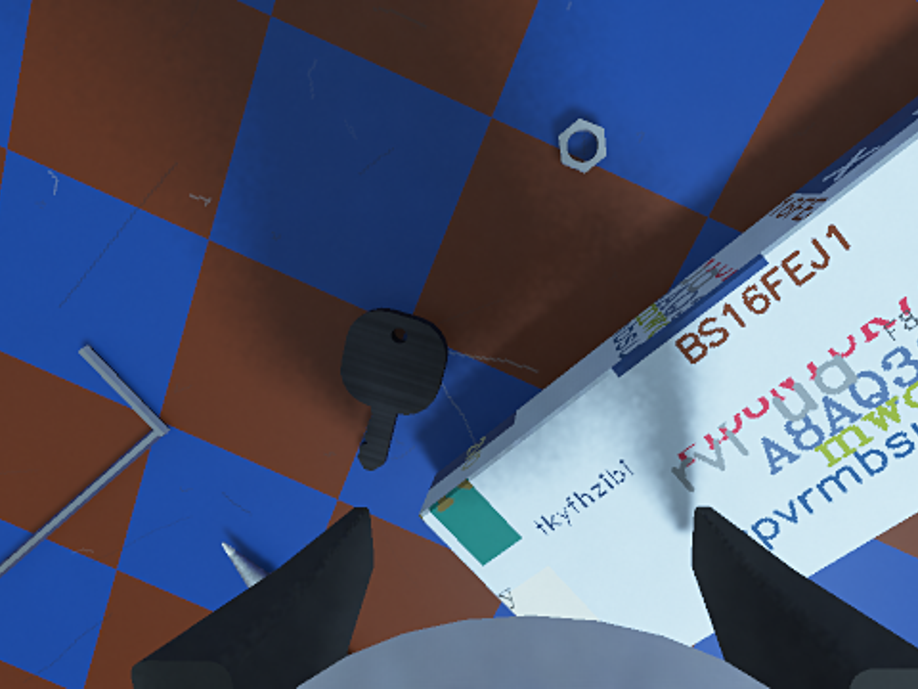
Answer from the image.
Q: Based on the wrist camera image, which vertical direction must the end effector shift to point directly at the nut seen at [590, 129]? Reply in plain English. In my own camera frame, to point at the nut seen at [590, 129] I have to go up.
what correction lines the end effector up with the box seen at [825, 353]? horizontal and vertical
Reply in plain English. In its own frame, the gripper should go toward the box seen at [825, 353] by 5.8 cm right and 4.0 cm up.
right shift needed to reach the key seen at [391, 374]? no
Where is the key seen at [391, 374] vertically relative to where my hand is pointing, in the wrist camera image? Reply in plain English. In the eye-in-hand camera, the up/down gap between the gripper's aim and the key seen at [391, 374] is 2.7 cm up.
